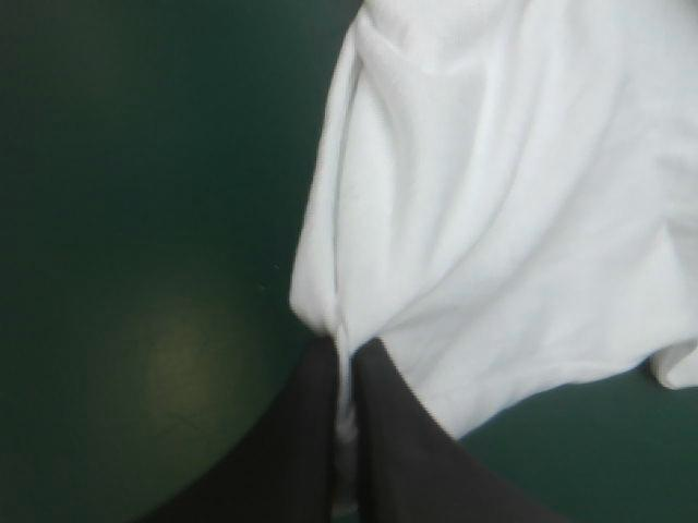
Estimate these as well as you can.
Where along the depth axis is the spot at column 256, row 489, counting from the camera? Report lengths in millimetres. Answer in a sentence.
The camera sees the spot at column 256, row 489 at a depth of 65 millimeters.

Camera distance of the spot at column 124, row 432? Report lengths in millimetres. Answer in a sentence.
In camera coordinates, the spot at column 124, row 432 has a depth of 296 millimeters.

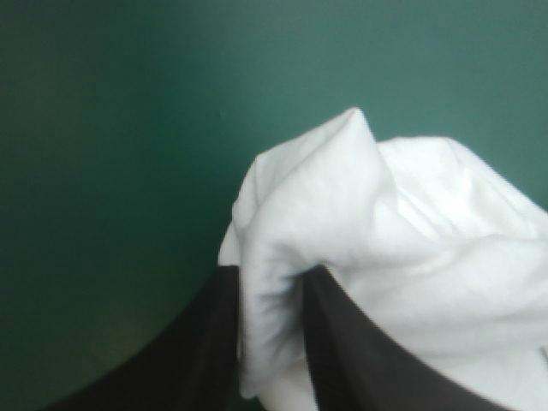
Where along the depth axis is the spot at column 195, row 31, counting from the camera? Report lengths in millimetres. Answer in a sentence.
The camera sees the spot at column 195, row 31 at a depth of 172 millimeters.

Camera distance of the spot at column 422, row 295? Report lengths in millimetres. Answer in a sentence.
In camera coordinates, the spot at column 422, row 295 has a depth of 129 millimeters.

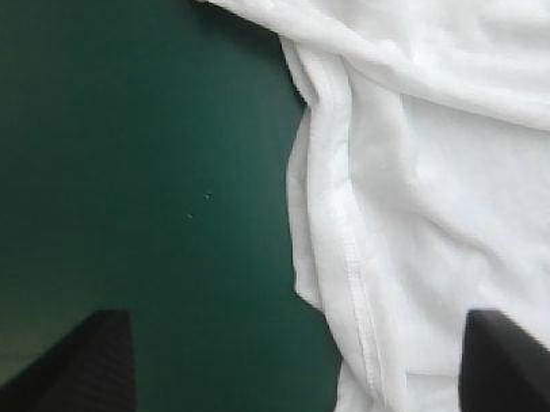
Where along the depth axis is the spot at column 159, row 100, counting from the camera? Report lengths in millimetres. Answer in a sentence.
The camera sees the spot at column 159, row 100 at a depth of 354 millimeters.

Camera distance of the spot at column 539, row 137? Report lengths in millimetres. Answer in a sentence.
In camera coordinates, the spot at column 539, row 137 has a depth of 339 millimeters.

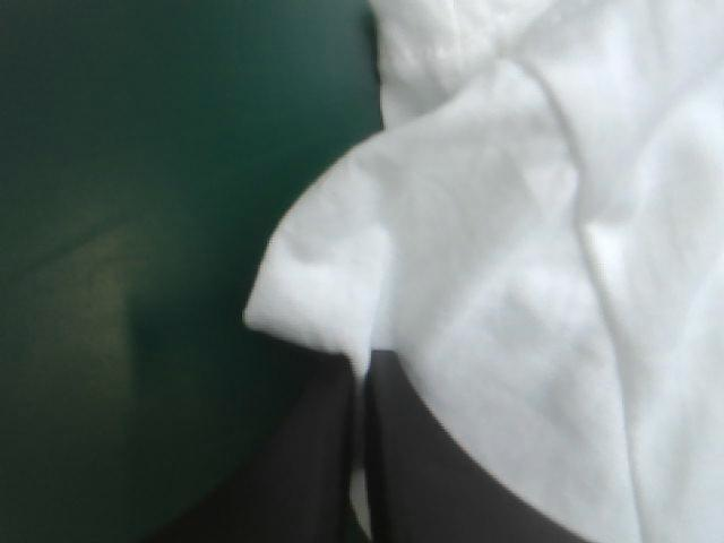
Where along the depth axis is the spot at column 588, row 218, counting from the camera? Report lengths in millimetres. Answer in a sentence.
The camera sees the spot at column 588, row 218 at a depth of 131 millimeters.

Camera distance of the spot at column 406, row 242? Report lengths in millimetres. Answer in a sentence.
In camera coordinates, the spot at column 406, row 242 has a depth of 126 millimeters.

